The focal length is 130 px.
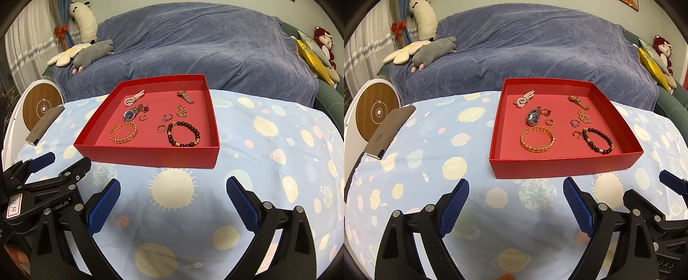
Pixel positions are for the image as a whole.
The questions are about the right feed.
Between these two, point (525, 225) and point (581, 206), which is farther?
point (525, 225)

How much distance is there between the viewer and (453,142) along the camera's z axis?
0.235 meters

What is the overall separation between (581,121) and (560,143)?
3.50 inches

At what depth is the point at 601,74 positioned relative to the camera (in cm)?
61.9

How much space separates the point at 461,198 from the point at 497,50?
0.963m

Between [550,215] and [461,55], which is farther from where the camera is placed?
[461,55]

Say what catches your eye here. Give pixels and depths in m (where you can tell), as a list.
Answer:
- gold watch [578, 102]: 0.297 m
- pearl bracelet [523, 99]
- blue cover [527, 47]: 0.752 m
- pale blue planet-print cloth [430, 155]: 0.216 m
- gold bangle [537, 140]
- red tray [563, 167]: 0.162 m

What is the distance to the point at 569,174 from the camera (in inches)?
7.01

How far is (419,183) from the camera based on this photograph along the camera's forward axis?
0.178 m

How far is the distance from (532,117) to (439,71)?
80.7 cm

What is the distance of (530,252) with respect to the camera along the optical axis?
0.394ft

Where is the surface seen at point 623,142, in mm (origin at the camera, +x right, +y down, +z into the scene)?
(206, -4, 195)

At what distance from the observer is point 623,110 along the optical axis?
0.303 meters

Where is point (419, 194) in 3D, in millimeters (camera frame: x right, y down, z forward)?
(-161, 82, 165)

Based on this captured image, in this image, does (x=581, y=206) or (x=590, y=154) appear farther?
(x=590, y=154)

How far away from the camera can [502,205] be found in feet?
0.530

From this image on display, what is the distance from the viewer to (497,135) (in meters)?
0.205

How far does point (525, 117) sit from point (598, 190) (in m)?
0.198
